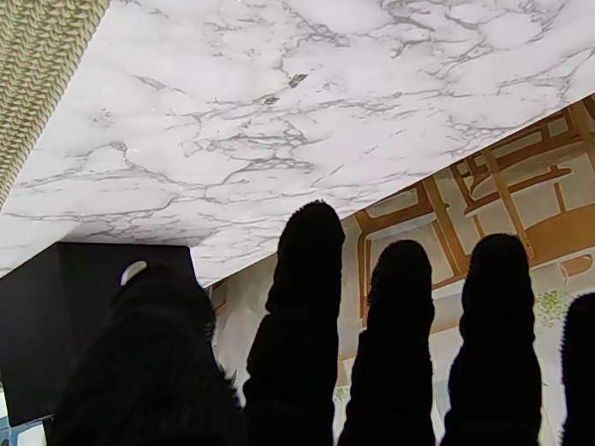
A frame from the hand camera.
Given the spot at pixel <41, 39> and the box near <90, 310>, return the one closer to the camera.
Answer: That would be the spot at pixel <41, 39>.
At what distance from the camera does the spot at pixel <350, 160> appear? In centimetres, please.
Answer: About 43.7 centimetres from the camera.
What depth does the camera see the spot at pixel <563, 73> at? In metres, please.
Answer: It's about 0.358 metres away.
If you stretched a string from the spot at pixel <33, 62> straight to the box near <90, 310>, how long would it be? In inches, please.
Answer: They're about 11.8 inches apart.
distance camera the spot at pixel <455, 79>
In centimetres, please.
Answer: I'd estimate 33.5 centimetres.
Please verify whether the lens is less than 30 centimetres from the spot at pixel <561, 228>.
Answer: Nope
